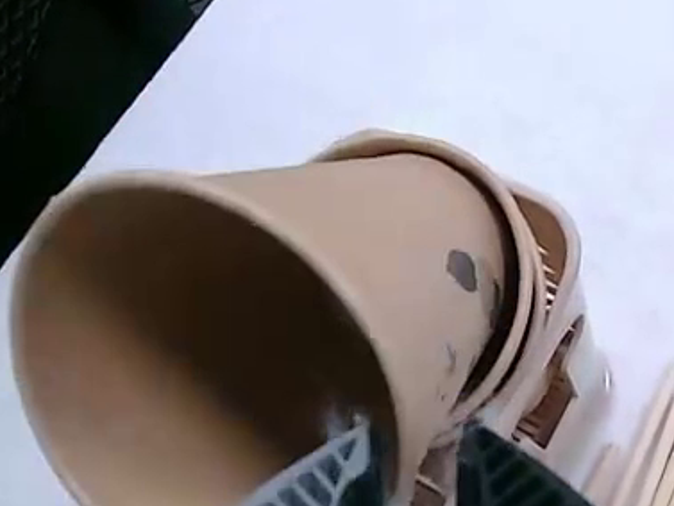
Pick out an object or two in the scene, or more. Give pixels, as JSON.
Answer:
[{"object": "cup", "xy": [215, 312]}]

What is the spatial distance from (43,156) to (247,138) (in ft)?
1.096

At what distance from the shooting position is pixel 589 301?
0.313 meters

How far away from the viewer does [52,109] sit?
644 millimetres

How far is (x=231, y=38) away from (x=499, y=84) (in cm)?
13.1

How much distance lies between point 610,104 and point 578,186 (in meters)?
0.037

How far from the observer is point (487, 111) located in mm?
346

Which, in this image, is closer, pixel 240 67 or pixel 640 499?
pixel 640 499

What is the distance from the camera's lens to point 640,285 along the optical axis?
30.8 centimetres

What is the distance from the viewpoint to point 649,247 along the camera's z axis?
12.25 inches

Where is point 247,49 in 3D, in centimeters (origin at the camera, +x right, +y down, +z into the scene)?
(-4.1, -9.5, 39.2)

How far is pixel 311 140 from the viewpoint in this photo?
14.51 inches

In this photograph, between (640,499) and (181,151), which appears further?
(181,151)

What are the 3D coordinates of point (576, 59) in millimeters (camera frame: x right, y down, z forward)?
(101, -81, 340)

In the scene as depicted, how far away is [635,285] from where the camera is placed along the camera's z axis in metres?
0.309

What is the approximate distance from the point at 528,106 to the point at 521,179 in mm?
33

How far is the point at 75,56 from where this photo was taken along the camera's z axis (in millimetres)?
637
